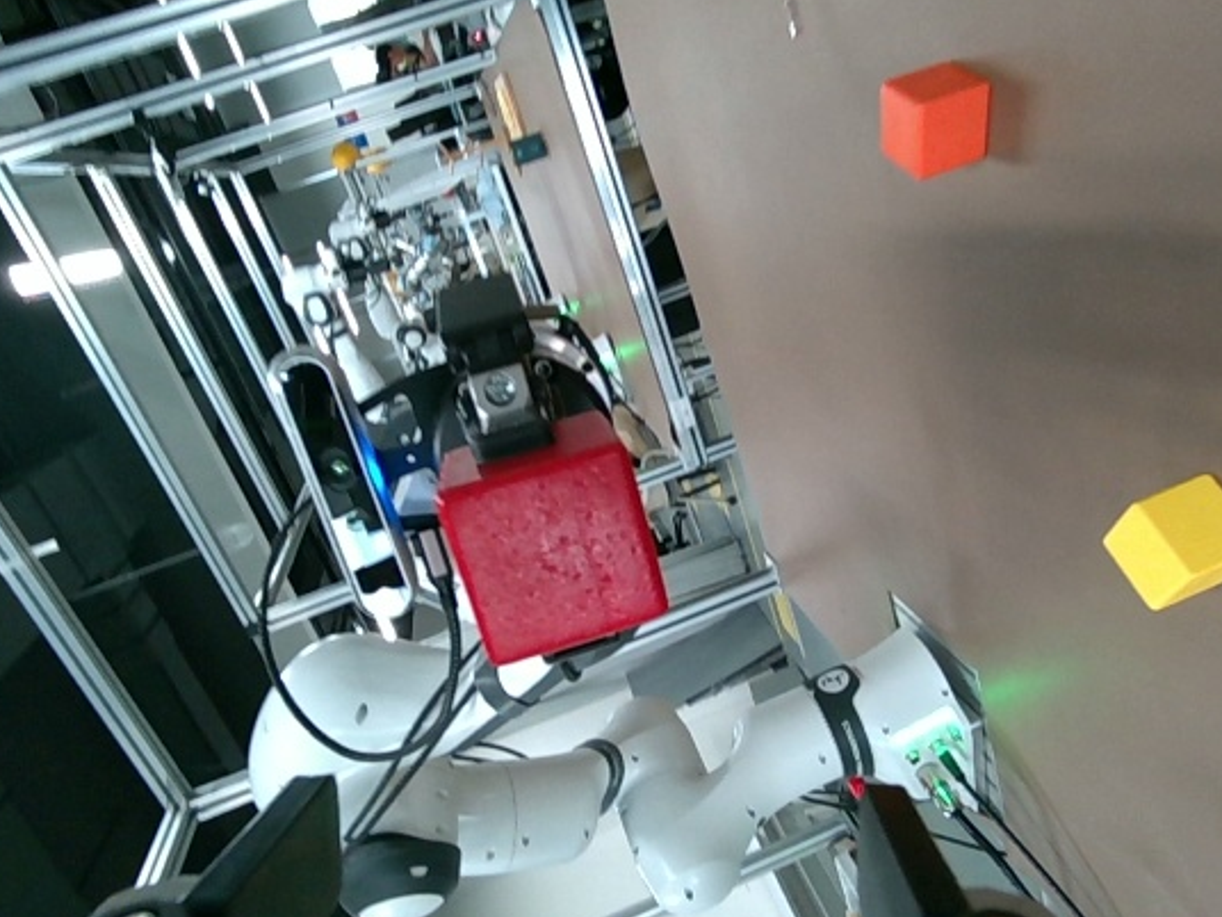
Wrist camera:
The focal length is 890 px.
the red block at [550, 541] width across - 4.7cm
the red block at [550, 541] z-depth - 21.3cm
